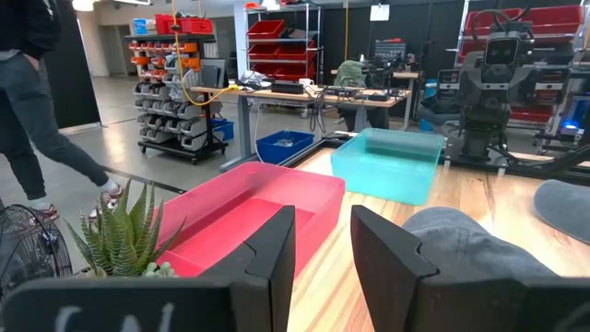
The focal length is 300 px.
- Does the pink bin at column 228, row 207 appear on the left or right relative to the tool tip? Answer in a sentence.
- To bring the tool in line with the pink bin at column 228, row 207, nudge it left.
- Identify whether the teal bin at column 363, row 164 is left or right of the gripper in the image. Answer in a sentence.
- The lateral correction needed for the teal bin at column 363, row 164 is to the right.
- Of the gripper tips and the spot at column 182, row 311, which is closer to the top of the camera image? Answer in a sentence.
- The gripper tips are nearer the top of the camera image than the spot at column 182, row 311.
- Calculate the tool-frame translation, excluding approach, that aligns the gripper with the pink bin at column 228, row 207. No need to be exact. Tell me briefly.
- It's 5 inches to the left and 7 inches down.
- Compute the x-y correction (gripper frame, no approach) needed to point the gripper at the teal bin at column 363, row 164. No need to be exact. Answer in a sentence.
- Move the gripper 4 inches to the right and 5 inches down.
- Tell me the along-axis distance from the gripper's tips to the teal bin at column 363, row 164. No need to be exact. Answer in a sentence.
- The along-axis distance from the fingertips to the teal bin at column 363, row 164 works out to 16 inches.
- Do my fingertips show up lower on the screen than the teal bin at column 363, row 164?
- Yes.
